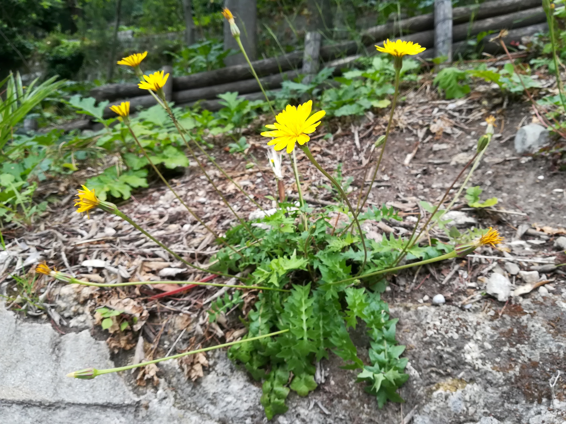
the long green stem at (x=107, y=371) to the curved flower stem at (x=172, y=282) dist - 7.7 cm.
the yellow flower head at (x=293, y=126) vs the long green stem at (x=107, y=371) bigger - The long green stem.
